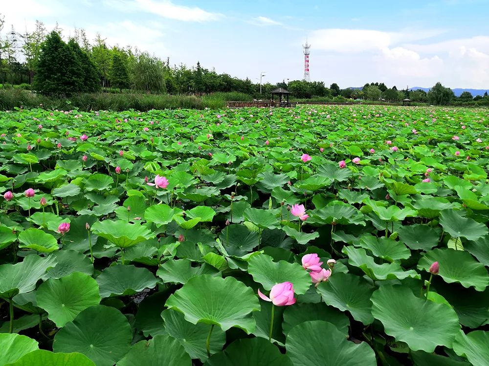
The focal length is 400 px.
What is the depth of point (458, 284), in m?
2.728
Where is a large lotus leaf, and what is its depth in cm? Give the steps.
Location: (216, 302)
Opposite edges: (171, 295), (258, 310)
Span in pixels = sqrt((258 - 171)^2 + (310 - 295)^2) = 88 px
Actual span ≈ 46.8 cm
Distance from the camera = focal length * actual span / span in pixels = 400 * 46.8 / 88 = 212.7 cm
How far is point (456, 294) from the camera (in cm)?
268.7
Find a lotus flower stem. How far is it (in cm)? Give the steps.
Location: (271, 323)
Opposite edges: (269, 341), (273, 303)
Span in pixels = sqrt((273 - 269)^2 + (341 - 303)^2) = 38 px
Actual span ≈ 19.9 cm
Distance from the camera = focal length * actual span / span in pixels = 400 * 19.9 / 38 = 209.5 cm
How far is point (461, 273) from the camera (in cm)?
275.1
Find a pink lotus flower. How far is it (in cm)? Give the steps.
Location: (280, 294)
Opposite edges: (259, 296), (293, 293)
Span in pixels = sqrt((293 - 259)^2 + (296 - 293)^2) = 34 px
Actual span ≈ 17.3 cm
Distance from the camera = focal length * actual span / span in pixels = 400 * 17.3 / 34 = 203.5 cm
